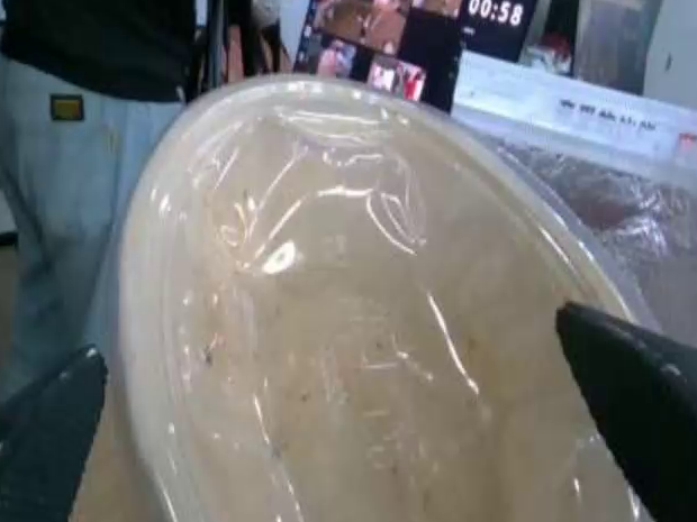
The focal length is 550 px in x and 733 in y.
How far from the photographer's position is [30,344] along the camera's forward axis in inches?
39.10

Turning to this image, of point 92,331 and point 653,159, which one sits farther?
point 92,331

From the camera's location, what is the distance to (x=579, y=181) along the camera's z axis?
33.6cm

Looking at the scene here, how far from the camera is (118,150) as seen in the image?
823 mm

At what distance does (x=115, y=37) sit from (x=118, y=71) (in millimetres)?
37

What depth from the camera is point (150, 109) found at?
842 mm

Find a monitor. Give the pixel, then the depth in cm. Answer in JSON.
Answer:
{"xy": [430, 8], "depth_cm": 127.5}

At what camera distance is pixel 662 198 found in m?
0.333

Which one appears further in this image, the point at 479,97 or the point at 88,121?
the point at 88,121

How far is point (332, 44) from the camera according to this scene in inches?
56.22

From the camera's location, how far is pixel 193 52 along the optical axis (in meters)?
0.911

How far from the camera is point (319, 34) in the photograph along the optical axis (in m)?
1.450

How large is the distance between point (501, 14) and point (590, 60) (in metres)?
0.622

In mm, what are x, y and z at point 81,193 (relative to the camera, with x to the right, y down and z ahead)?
(-417, -79, 819)

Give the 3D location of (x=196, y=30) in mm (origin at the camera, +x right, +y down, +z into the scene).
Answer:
(-256, -289, 909)

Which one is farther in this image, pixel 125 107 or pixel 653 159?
pixel 125 107

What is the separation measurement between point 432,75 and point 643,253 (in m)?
0.988

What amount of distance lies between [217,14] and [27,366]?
627 millimetres
